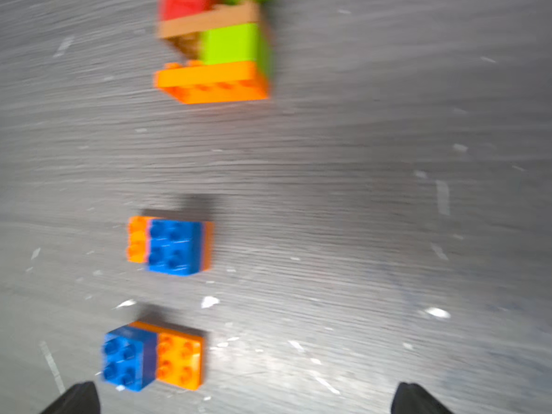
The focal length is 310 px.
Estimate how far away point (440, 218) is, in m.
0.165
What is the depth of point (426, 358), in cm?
16.8
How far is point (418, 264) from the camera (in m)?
0.169
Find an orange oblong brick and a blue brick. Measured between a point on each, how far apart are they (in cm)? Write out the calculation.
Orange oblong brick: at (179, 348), depth ~ 21.6 cm
Blue brick: at (130, 344), depth ~ 21.1 cm
Difference across the image ~ 3.3 cm
Depth difference = 21.6 - 21.1 = 0.5 cm
Total distance = sqrt(difference across the image**2 + depth difference**2) = sqrt(3.3**2 + 0.5**2) = 3.3 cm
